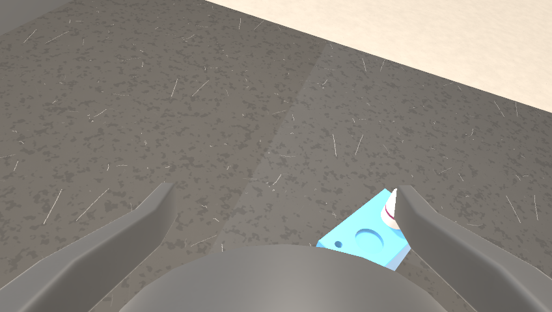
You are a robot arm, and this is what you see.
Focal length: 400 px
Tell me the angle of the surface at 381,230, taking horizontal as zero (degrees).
1 degree
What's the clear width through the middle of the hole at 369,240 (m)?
0.02 metres
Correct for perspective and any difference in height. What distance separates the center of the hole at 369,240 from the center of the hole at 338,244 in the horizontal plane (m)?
0.02 metres
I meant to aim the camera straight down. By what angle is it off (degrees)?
47 degrees
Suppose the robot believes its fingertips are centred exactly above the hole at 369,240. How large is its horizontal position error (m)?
0.08 metres
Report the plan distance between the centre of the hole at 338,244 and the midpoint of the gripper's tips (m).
0.06 metres
